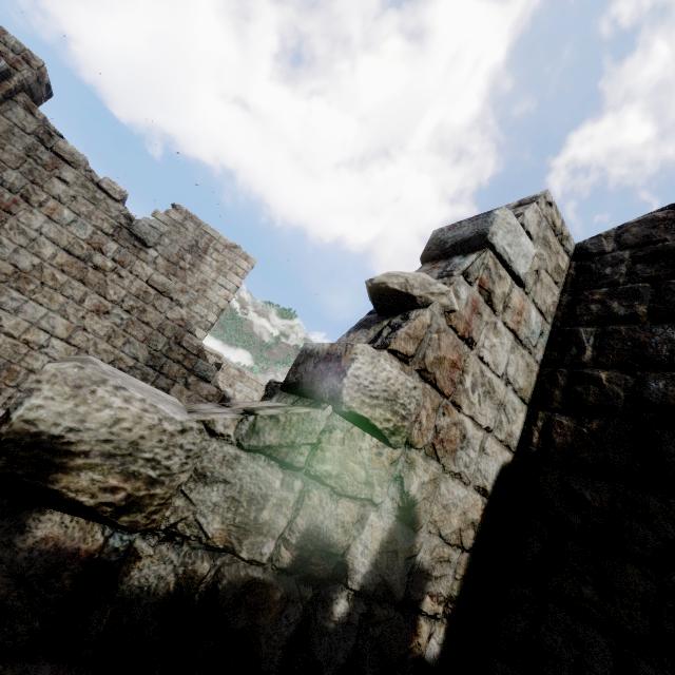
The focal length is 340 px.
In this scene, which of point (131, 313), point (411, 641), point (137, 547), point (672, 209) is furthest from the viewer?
point (131, 313)

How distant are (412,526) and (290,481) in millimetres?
1074

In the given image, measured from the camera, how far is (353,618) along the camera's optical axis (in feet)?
6.66

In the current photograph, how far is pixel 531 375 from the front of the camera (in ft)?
10.9

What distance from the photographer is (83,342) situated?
344 inches

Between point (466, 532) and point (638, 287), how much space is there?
2.75m

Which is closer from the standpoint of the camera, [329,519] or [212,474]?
[212,474]

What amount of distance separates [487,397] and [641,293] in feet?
5.88

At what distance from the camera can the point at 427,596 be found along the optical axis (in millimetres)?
2398

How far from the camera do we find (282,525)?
5.86 ft

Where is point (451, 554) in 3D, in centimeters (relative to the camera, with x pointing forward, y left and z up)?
(256, -87, -165)

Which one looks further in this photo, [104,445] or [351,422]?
[351,422]

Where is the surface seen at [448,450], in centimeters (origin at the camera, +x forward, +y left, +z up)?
(258, -85, -87)

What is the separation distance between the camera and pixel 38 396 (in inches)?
48.4

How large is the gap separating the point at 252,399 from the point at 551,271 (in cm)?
1473

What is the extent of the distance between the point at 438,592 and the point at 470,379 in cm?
159

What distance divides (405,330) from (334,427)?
2.76 feet

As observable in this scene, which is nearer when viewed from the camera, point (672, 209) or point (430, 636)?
point (430, 636)

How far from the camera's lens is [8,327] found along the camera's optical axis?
795 centimetres

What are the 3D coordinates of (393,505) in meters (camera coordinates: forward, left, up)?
(2.24, -0.37, -1.12)

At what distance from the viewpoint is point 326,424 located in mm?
1963

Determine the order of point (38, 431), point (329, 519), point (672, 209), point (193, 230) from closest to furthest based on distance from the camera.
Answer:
point (38, 431) → point (329, 519) → point (672, 209) → point (193, 230)

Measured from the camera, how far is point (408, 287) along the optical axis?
2.64 meters
